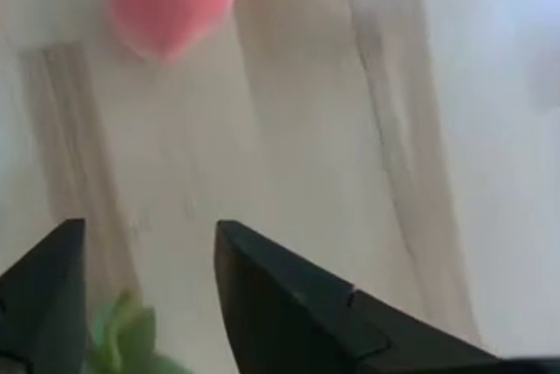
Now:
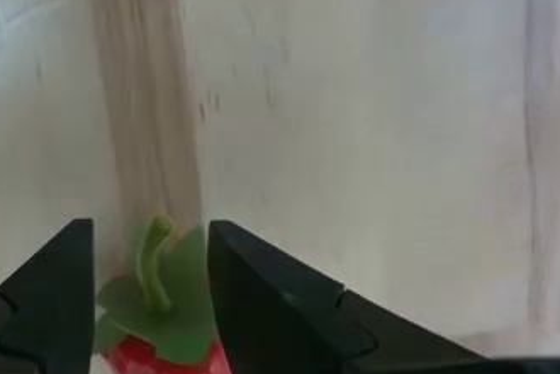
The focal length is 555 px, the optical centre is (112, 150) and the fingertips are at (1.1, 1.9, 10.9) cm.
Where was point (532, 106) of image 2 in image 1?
[400, 203]
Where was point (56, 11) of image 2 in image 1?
[12, 160]
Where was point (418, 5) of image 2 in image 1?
[293, 134]
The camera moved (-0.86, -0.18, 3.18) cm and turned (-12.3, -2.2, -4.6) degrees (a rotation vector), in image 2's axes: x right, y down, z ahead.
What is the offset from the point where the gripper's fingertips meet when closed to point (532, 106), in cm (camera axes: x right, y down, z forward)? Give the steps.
Same point in image 1: (400, 203)
Lens distortion: small
Corrected for the turn = (400, 203) rotated by (12.3, 2.2, 4.6) degrees = (427, 108)
Shift in x = 427 − 532 = -105 px
Pixels from centre = 427 − 112 = 315 px
Depth = (focal length × move right − pixels from centre × move ahead) / shift = (555 × (-0.86) − 315 × 3.18) / (-105) = (-477.3 − 1001.7) / (-105) = -1479 / (-105) = 14.1 cm
Right of the camera = (x − centre x) × depth / focal length = (532 − 112) × 14.1 / 555 = 10.7 cm
Down from the camera = (y − centre y) × depth / focal length = (106 − 150) × 14.1 / 555 = -1.1 cm
Offset = (right, down, depth) − fingertips = (10.7, -1.1, 14.1) − (1.1, 1.9, 10.9) = (9.6, -3.0, 3.2) cm
Between the fingers? no
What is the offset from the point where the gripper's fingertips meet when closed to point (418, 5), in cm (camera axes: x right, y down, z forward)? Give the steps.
Same point in image 1: (293, 134)
Lens distortion: small
Corrected for the turn = (293, 134) rotated by (12.3, 2.2, 4.6) degrees = (328, 28)
Shift in x = 328 − 418 = -90 px
Pixels from centre = 328 − 112 = 216 px
Depth = (focal length × move right − pixels from centre × move ahead) / shift = (555 × (-0.86) − 216 × 3.18) / (-90) = (-477.3 − 686.88) / (-90) = -1164.18 / (-90) = 12.9 cm
Right of the camera = (x − centre x) × depth / focal length = (418 − 112) × 12.9 / 555 = 7.1 cm
Down from the camera = (y − centre y) × depth / focal length = (5 − 150) × 12.9 / 555 = -3.4 cm
Offset = (right, down, depth) − fingertips = (7.1, -3.4, 12.9) − (1.1, 1.9, 10.9) = (6.0, -5.3, 2.0) cm
Between the fingers? no
